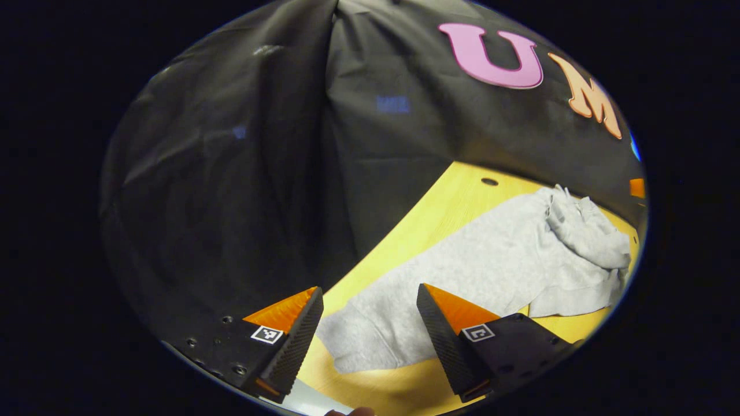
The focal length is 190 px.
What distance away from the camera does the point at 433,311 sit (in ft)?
0.344

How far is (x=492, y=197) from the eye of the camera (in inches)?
14.60

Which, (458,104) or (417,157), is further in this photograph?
(417,157)

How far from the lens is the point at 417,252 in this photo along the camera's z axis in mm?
261

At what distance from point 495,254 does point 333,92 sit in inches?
25.23

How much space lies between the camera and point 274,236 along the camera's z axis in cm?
43.4

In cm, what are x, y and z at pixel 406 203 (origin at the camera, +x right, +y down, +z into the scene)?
(13.7, -3.1, 68.3)

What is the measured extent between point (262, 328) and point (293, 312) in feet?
0.100

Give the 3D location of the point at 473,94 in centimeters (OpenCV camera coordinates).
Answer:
(30.6, -39.1, 37.8)

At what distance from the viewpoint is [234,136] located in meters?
0.251

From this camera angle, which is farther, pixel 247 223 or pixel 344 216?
pixel 344 216

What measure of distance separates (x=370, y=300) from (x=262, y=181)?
349mm

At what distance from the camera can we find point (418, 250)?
0.264 m

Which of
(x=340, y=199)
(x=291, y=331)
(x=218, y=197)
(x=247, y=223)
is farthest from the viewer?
(x=340, y=199)

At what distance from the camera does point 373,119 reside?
526mm

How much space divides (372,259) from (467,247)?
146 millimetres

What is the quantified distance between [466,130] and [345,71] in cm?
44.2

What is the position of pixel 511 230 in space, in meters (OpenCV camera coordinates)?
(0.252, 0.040, 0.258)

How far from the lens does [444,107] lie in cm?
45.3

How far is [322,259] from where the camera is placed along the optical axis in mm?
667

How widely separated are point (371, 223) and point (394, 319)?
63.1 cm

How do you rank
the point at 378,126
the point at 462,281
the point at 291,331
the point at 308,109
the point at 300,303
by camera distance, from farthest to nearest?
the point at 378,126 → the point at 308,109 → the point at 462,281 → the point at 300,303 → the point at 291,331

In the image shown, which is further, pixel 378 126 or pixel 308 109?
pixel 378 126
